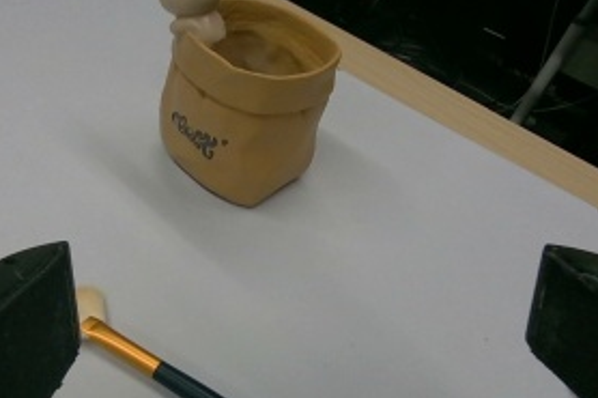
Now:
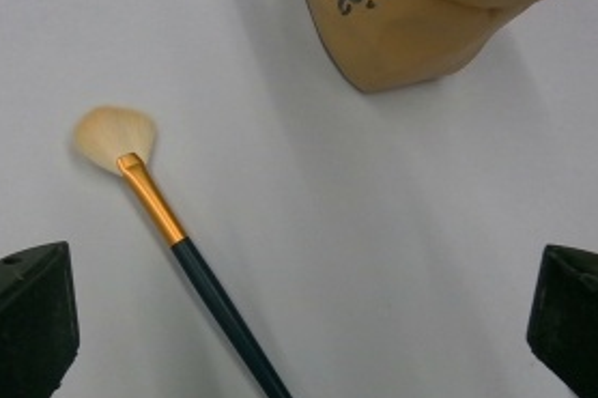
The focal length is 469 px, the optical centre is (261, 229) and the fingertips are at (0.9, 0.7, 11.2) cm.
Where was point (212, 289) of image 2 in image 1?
[200, 392]
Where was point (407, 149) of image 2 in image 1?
[303, 232]
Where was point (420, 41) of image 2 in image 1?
[270, 151]
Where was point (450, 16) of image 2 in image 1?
[278, 126]
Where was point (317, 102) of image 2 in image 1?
[218, 226]
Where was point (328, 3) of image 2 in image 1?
[195, 157]
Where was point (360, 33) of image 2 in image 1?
[227, 165]
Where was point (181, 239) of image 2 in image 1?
[158, 365]
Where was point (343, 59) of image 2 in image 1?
[224, 189]
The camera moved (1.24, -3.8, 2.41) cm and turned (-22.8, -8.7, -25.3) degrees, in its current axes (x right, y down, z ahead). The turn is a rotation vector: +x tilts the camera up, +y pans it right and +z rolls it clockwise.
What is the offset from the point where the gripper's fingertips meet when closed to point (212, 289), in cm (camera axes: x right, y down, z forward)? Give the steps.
In image 1: (200, 392)
Lens distortion: small
With the camera's turn undone = (200, 392) rotated by (22.8, 8.7, 25.3) degrees = (251, 180)
Disparity in y = 180 - 289 = -109 px
Pixels from centre = 180 - 229 = -49 px
Depth = (focal length · move down - pixels from centre · move ahead) / disparity = (469 · (-3.8) - (-49) · 2.41) / (-109) = (-1782.2 - (-118.09)) / (-109) = -1664.11 / (-109) = 15.3 cm
Right of the camera = (x - centre x) · depth / focal length = (212 - 261) · 15.3 / 469 = -1.6 cm
Down from the camera = (y - centre y) · depth / focal length = (289 - 229) · 15.3 / 469 = 2.0 cm
Offset = (right, down, depth) - fingertips = (-1.6, 2.0, 15.3) - (0.9, 0.7, 11.2) = (-2.5, 1.3, 4.1) cm
Between the fingers? no
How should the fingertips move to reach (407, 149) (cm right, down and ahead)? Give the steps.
In image 1: (303, 232)
Lens distortion: small
With the camera's turn undone = (303, 232) rotated by (22.8, 8.7, 25.3) degrees = (418, 76)
Disparity in y = 76 - 149 = -73 px
Pixels from centre = 76 - 229 = -153 px
Depth = (focal length · move down - pixels from centre · move ahead) / disparity = (469 · (-3.8) - (-153) · 2.41) / (-73) = (-1782.2 - (-368.73)) / (-73) = -1413.47 / (-73) = 19.4 cm
Right of the camera = (x - centre x) · depth / focal length = (407 - 261) · 19.4 / 469 = 6.0 cm
Down from the camera = (y - centre y) · depth / focal length = (149 - 229) · 19.4 / 469 = -3.3 cm
Offset = (right, down, depth) - fingertips = (6.0, -3.3, 19.4) - (0.9, 0.7, 11.2) = (5.1, -4.0, 8.2) cm
Between the fingers? no
